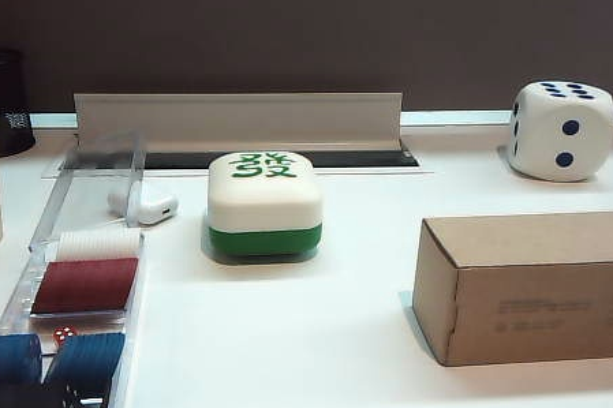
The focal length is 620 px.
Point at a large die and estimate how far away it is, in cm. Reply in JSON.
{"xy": [560, 141], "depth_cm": 59.5}
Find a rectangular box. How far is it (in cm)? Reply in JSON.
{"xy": [511, 288], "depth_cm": 34.6}
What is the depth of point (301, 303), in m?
0.42
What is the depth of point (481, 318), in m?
0.35
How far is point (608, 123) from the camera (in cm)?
58.4
